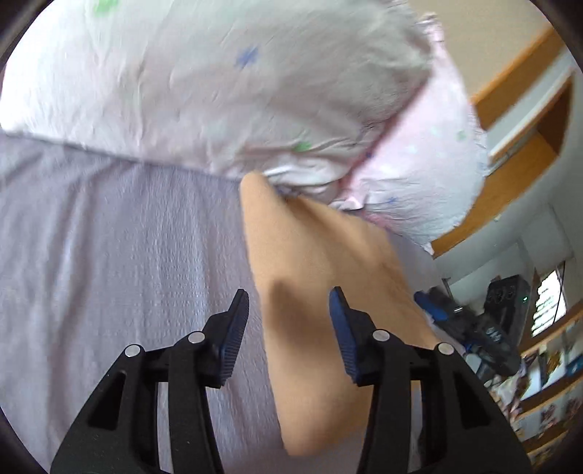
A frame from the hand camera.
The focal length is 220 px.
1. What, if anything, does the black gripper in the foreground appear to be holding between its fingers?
Nothing clearly held; the fingers are open.
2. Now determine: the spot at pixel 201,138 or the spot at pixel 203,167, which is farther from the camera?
spot at pixel 203,167
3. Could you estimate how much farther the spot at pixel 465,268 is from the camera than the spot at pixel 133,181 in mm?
2977
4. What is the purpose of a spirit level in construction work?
A spirit level is used to check whether a surface is perfectly horizontal or vertical.
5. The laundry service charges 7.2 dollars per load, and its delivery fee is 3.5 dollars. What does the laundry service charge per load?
The laundry service charges 7.2 dollars per load.
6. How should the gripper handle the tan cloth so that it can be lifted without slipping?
Pinch a fold firmly, then lift slowly.
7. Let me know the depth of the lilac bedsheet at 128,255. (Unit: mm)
132
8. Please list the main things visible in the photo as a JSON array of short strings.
["tan cloth", "greyish-purple sheet", "white patterned pillow or cushion", "black gripper fingers", "wooden strips"]
